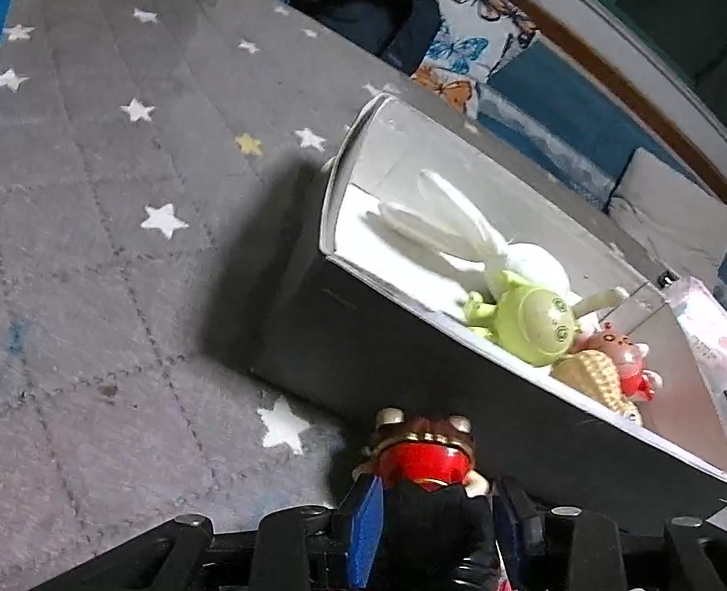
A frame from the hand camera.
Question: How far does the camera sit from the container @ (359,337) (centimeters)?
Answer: In this image, the depth of the container @ (359,337) is roughly 20 centimeters.

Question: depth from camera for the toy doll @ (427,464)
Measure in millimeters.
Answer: The toy doll @ (427,464) has a depth from the camera of 176 millimeters.

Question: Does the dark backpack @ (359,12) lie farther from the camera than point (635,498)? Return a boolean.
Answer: true

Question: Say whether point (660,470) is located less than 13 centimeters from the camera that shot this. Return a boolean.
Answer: false

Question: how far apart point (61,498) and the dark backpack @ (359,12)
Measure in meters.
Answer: A string stretched from point (61,498) to the dark backpack @ (359,12) would measure 1.33 meters.

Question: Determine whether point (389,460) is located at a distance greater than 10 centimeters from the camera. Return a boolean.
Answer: true

